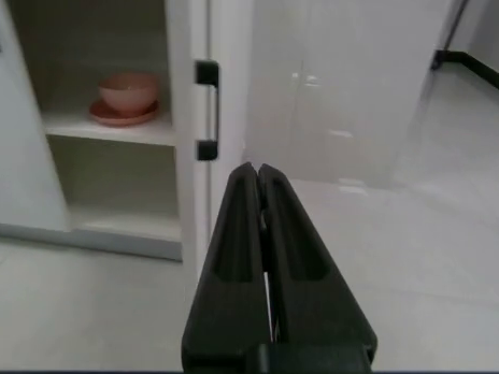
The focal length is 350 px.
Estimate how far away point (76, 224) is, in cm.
93.8
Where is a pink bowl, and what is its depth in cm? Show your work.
Location: (129, 91)
Edge pixels: (100, 94), (157, 94)
Size in the image = 157 − 100 = 57 px
Physical size ≈ 13.0 cm
Distance from the camera = focal length × physical size ÷ size in the image = 350 × 13.0 ÷ 57 = 79.8 cm
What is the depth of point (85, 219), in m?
0.95
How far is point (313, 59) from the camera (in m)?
1.18
